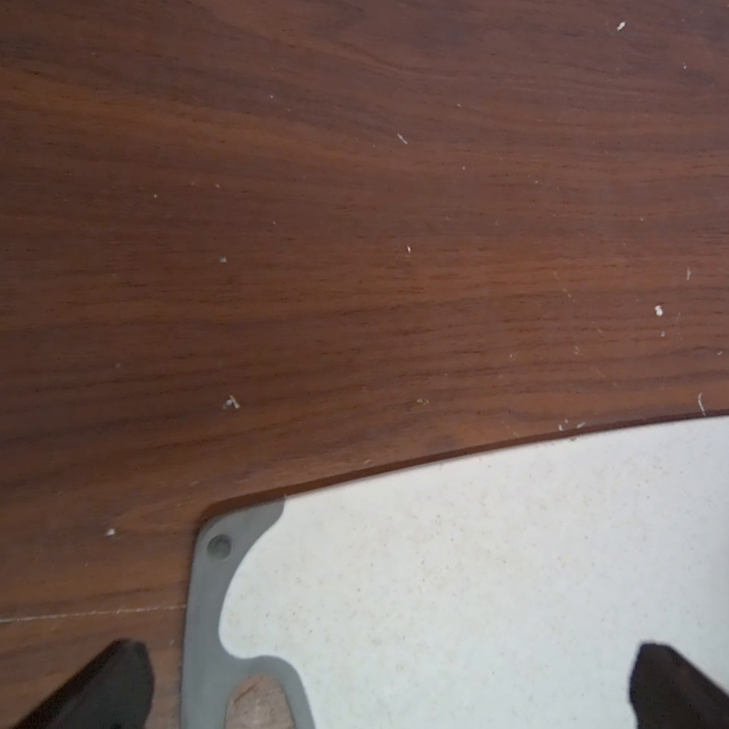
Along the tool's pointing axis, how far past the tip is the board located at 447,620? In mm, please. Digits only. 66
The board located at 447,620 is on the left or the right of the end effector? right
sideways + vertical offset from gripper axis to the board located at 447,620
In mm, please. right by 22 and down by 80
